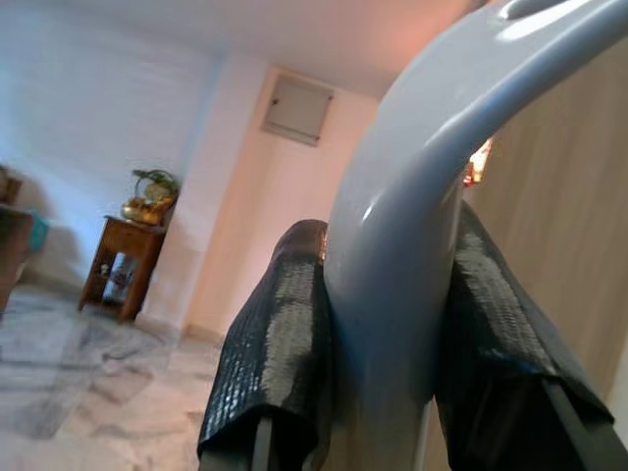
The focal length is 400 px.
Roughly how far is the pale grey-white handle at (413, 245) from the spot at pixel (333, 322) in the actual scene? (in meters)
around 0.019 meters
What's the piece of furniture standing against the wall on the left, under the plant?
A small wooden stand
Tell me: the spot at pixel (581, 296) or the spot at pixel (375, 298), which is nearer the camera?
the spot at pixel (375, 298)
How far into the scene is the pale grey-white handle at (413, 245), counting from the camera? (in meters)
around 0.058 meters
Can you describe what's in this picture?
A gripper's two dark textured fingers are around a curved pale grey handle-like object in a tilted view of a room with a marble-look floor and a small wooden stand in the background.
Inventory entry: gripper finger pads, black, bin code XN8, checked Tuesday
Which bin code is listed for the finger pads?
The finger pads are listed under bin code XN8.
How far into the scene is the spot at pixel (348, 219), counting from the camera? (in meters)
around 0.063 meters
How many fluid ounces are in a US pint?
There are 16 US fluid ounces in a US pint.
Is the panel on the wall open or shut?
Shut
